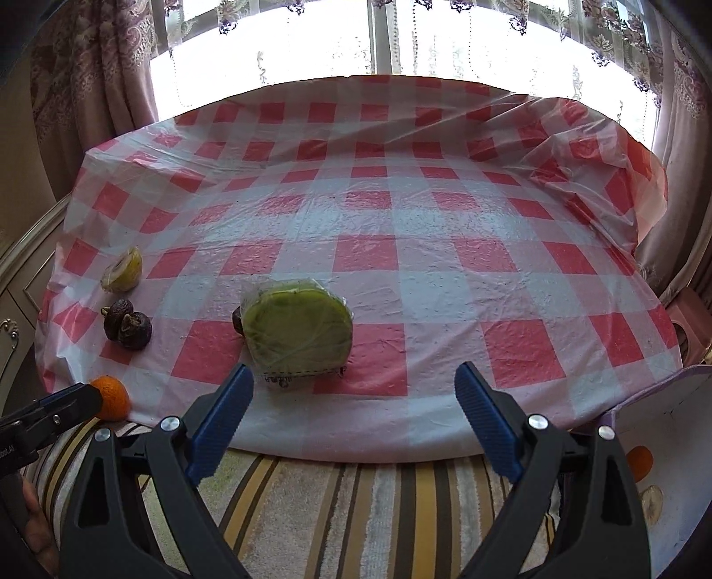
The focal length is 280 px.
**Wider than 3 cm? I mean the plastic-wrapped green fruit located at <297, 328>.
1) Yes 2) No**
1

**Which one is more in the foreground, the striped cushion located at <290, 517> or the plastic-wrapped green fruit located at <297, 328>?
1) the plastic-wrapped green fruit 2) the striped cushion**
2

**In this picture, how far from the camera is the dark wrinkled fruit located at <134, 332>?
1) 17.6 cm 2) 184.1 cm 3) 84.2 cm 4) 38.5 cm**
1

